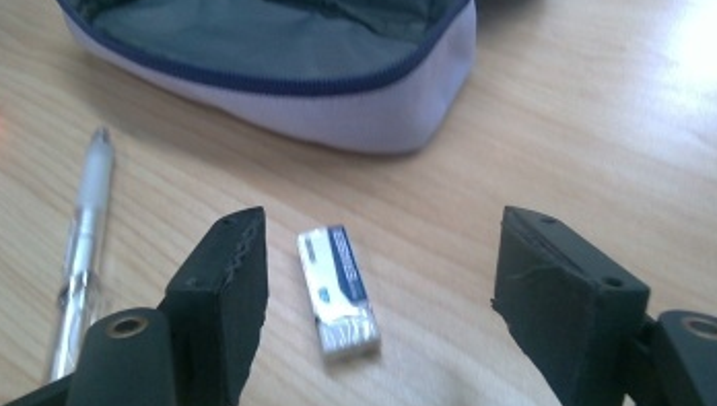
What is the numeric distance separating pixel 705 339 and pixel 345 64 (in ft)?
0.627

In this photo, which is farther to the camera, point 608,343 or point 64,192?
point 64,192

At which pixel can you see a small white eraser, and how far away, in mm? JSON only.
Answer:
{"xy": [338, 293], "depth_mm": 140}

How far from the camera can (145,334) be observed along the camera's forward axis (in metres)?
0.063

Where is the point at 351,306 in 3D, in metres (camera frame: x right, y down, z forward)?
(-0.002, 0.032, 0.137)

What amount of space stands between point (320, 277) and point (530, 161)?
4.04 inches

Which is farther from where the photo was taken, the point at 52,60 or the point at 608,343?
the point at 52,60

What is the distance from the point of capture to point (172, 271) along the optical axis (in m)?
0.161

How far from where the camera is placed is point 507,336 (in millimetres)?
140

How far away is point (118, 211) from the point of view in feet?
0.591

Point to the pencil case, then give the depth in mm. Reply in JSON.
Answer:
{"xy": [281, 56], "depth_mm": 232}

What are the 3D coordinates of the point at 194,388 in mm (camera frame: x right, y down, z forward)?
(-26, 29, 69)

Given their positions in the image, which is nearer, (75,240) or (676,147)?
(75,240)

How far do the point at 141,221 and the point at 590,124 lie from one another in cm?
19.5

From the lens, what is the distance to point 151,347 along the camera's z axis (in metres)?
0.060

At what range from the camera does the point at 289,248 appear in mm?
164

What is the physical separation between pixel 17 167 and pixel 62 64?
0.084m

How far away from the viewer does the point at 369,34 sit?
24.3cm

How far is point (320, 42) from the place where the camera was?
238 mm
